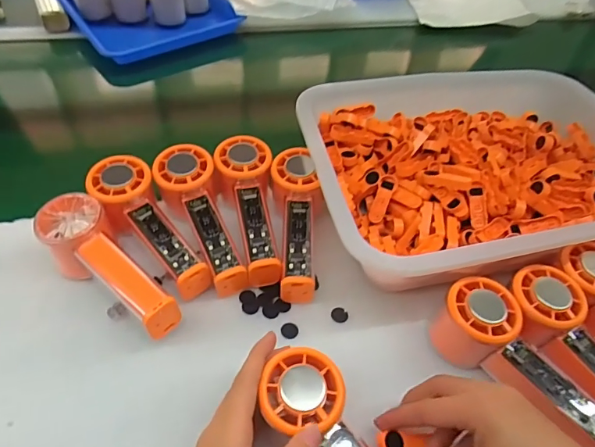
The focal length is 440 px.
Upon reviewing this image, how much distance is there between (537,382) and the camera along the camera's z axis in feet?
1.064

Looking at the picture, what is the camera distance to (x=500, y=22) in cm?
79.3

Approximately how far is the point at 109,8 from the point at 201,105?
213.5 cm

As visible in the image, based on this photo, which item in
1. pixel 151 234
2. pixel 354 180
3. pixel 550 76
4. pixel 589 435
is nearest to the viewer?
pixel 589 435

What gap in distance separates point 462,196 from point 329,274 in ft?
0.488

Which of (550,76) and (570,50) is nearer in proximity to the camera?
(550,76)

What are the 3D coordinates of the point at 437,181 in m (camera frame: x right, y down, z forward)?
(0.139, -0.041, 0.432)

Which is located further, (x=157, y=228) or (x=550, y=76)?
(x=550, y=76)

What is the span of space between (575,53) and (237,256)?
89.4 cm

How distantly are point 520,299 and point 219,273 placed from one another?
24.7cm

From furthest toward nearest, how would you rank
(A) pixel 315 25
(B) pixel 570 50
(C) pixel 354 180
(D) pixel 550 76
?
(B) pixel 570 50 → (A) pixel 315 25 → (D) pixel 550 76 → (C) pixel 354 180

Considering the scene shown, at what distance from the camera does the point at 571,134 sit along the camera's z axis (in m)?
0.504

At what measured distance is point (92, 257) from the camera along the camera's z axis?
0.362 m

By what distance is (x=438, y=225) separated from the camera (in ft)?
1.339

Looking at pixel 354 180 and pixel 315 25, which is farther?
pixel 315 25

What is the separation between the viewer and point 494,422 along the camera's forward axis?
255mm

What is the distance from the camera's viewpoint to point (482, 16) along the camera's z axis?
805mm

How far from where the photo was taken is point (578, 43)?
890 millimetres

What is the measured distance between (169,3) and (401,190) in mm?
552

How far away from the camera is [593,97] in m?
0.505

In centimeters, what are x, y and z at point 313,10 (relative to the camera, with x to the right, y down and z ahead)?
(2.8, -36.7, 75.1)

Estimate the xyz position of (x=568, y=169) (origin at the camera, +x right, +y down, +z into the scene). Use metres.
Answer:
(0.287, -0.057, 0.461)

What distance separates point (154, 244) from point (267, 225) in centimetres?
10.3
